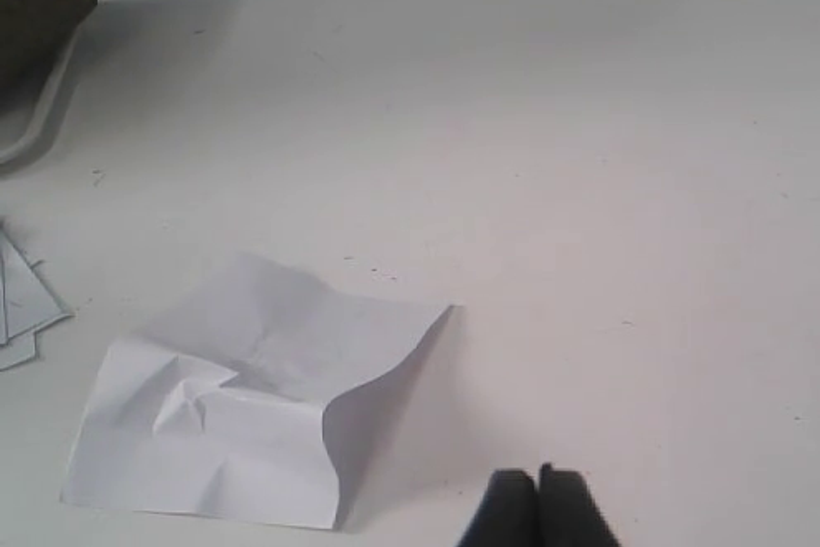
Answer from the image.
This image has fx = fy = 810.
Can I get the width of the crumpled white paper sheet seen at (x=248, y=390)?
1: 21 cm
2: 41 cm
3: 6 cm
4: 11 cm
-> 4: 11 cm
